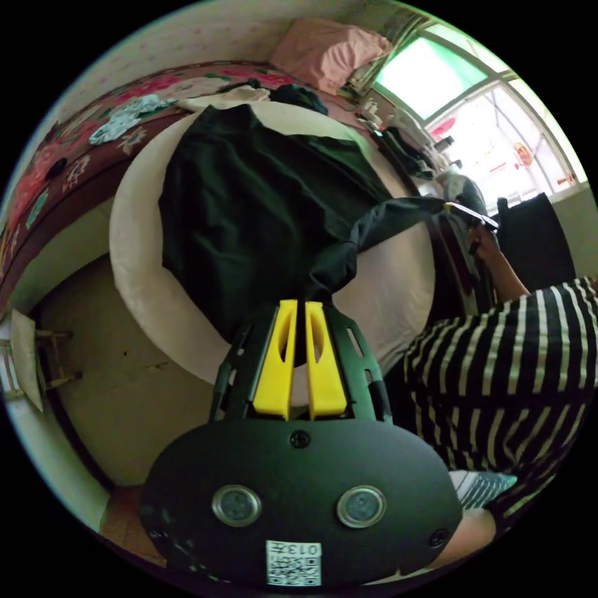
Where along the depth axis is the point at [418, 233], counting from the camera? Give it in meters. The point at [418, 233] sits about 0.564 m away.
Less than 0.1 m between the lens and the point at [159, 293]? no
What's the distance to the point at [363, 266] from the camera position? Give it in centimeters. Approximately 40.3 cm.
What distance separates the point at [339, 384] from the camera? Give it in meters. Somewhere near 0.070 m.
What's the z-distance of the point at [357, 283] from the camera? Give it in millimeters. It's about 386 mm away.
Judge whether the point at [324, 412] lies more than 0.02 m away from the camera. yes
